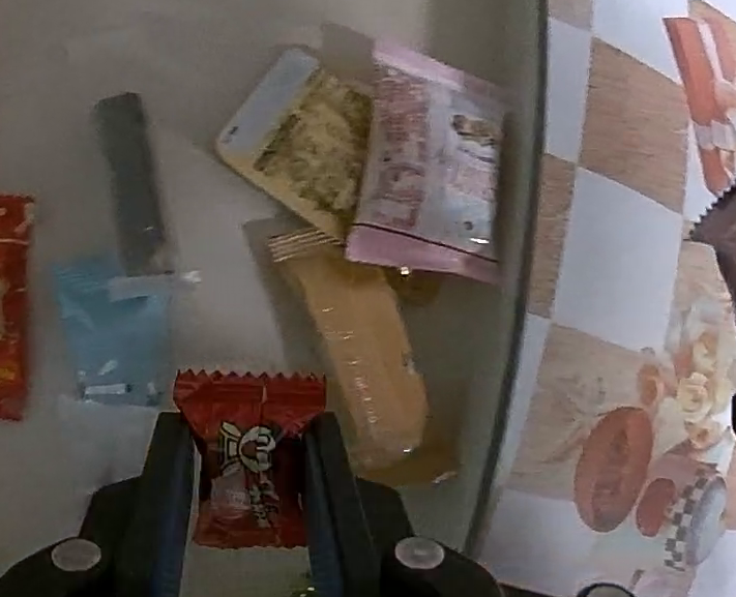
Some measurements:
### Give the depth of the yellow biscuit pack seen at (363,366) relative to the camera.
21.1 cm

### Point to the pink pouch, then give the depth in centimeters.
(431,175), 21.1 cm

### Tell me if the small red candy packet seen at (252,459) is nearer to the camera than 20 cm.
yes

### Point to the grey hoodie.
No grey hoodie in view, so I can't say.

